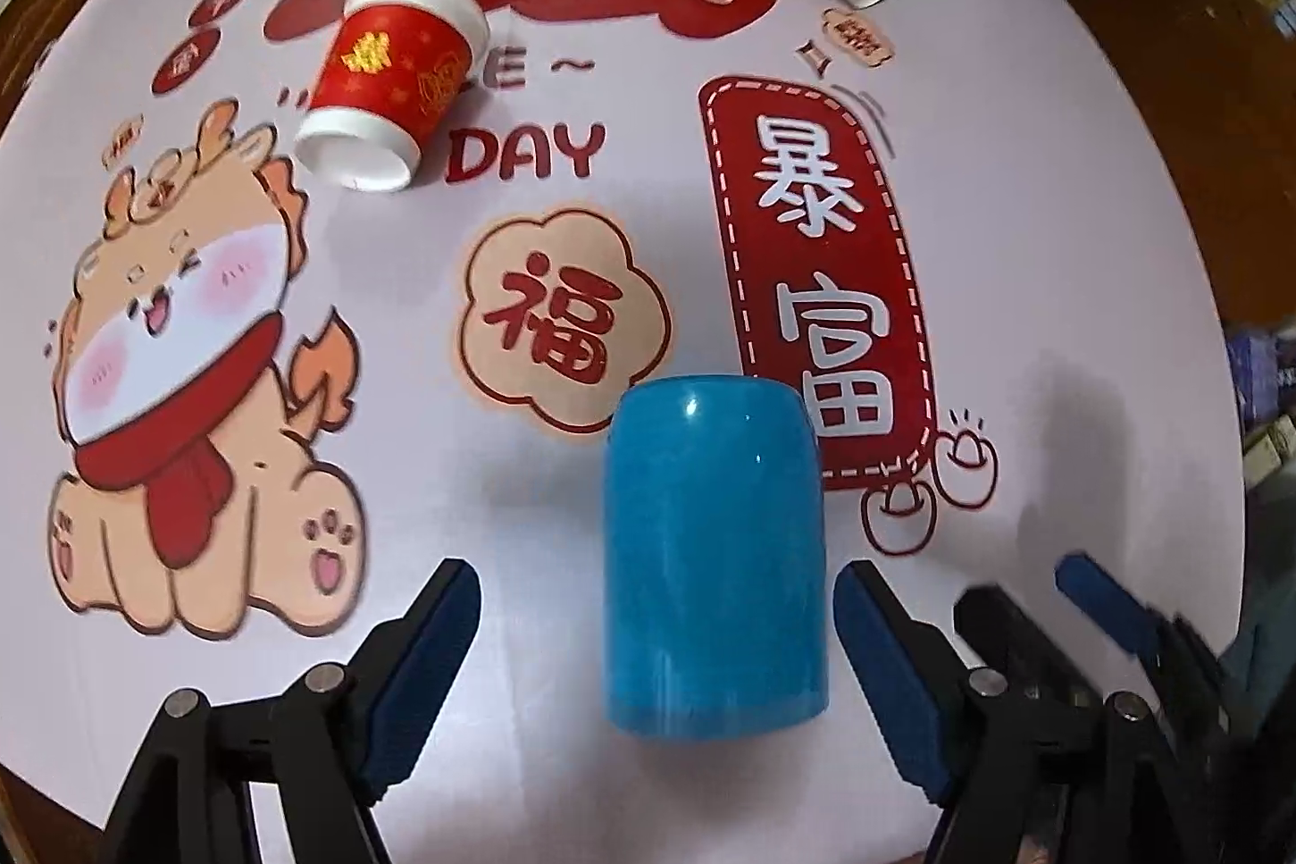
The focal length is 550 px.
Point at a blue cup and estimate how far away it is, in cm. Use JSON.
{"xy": [714, 547], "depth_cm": 14.5}
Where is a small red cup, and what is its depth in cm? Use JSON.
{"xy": [412, 35], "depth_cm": 15.8}
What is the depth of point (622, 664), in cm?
14.9
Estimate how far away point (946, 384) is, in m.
0.232
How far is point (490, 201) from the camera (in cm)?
21.2
